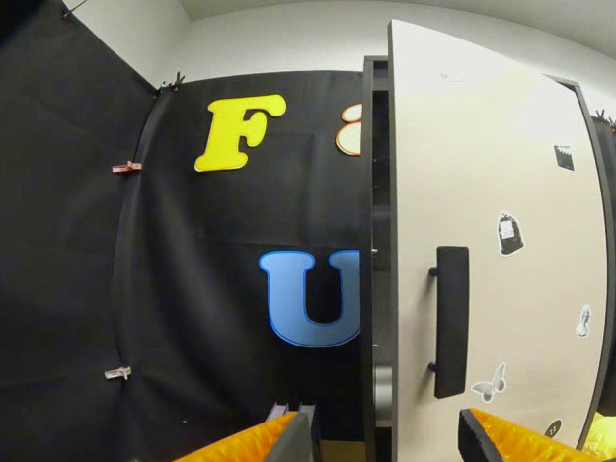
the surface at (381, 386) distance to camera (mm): 379
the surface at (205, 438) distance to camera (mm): 799
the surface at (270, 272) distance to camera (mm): 860
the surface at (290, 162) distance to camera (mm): 922
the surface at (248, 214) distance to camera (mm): 902
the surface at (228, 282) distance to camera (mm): 876
